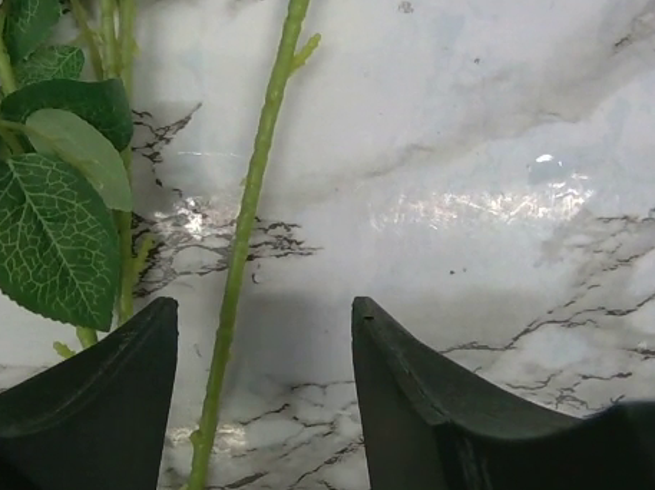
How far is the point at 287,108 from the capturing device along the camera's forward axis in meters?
0.176

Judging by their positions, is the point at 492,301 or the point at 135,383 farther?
the point at 492,301

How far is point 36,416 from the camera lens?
7.3cm

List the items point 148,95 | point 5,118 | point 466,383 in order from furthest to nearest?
point 148,95
point 5,118
point 466,383

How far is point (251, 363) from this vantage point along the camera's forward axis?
0.584ft

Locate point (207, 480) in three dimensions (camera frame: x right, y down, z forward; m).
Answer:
(-0.039, 0.076, 0.178)

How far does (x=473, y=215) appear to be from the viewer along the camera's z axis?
180mm

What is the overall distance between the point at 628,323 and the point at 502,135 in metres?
0.072

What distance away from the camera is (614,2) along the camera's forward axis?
0.592 feet

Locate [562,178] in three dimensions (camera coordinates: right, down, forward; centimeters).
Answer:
(7.4, -2.1, 18.1)

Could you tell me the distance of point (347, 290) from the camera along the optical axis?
17.9cm

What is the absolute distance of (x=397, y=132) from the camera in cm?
17.8

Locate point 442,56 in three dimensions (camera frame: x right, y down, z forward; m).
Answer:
(0.036, -0.059, 0.178)

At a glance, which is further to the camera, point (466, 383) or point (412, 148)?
point (412, 148)

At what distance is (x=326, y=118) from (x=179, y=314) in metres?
0.077

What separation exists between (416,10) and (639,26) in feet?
0.231

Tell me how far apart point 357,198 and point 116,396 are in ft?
0.340

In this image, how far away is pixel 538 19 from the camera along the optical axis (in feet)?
0.589

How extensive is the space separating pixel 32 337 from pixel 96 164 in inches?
2.72

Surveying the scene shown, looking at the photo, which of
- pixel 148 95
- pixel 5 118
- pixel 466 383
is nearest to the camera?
pixel 466 383

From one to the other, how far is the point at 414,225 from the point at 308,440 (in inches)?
2.99

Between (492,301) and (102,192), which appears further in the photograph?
(492,301)

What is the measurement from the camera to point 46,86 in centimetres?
13.6
